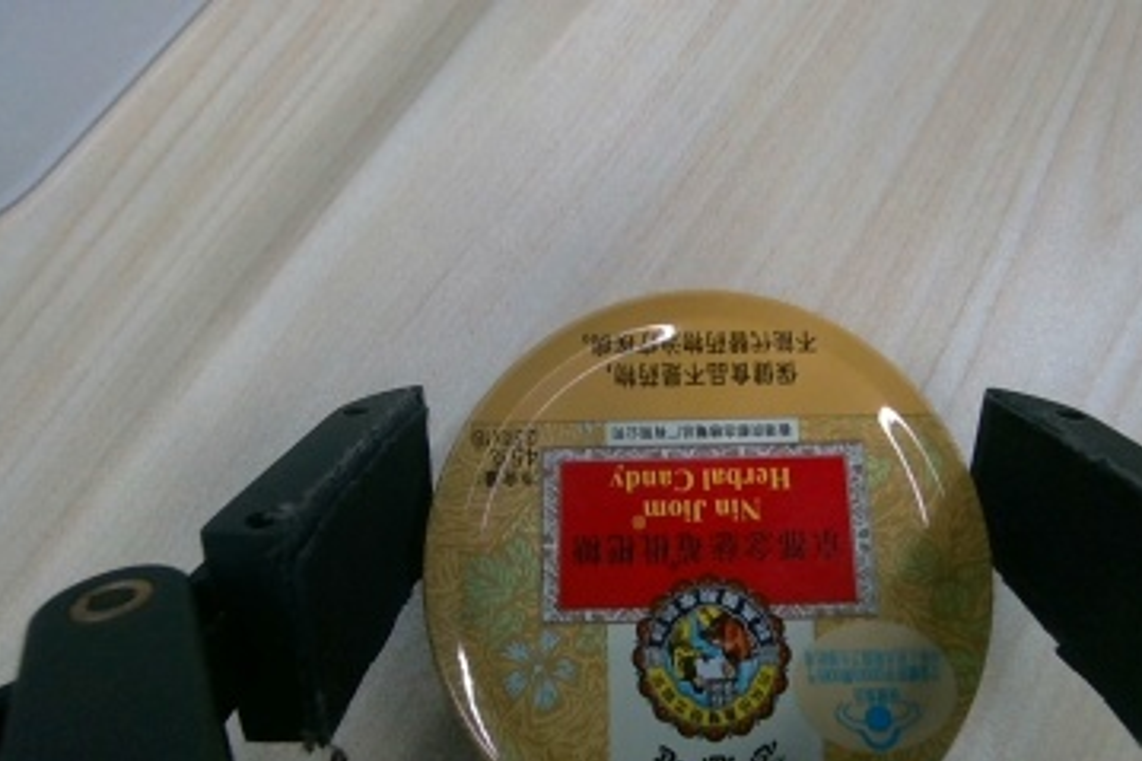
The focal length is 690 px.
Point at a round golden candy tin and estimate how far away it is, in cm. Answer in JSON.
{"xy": [707, 561], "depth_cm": 8.5}
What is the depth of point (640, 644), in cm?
8.3
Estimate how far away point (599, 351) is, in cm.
9.2
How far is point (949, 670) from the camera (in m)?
0.082
